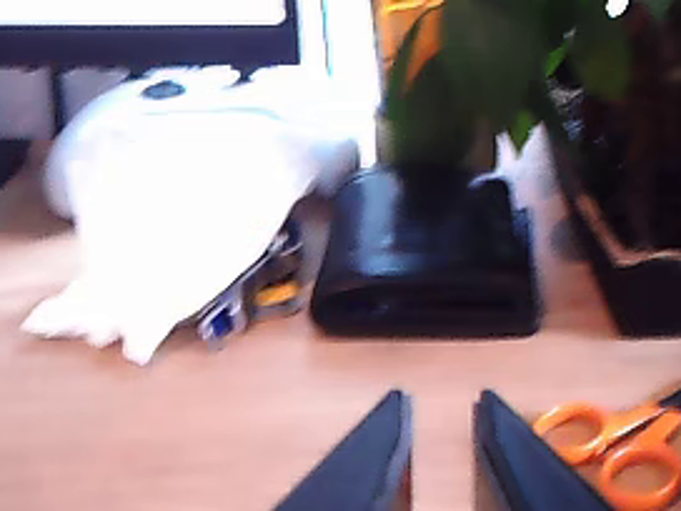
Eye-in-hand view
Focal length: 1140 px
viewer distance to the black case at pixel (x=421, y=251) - 482 mm
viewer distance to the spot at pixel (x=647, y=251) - 438 mm
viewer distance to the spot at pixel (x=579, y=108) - 499 mm
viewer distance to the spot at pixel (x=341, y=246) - 492 mm
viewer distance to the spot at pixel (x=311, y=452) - 418 mm
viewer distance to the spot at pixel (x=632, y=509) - 376 mm
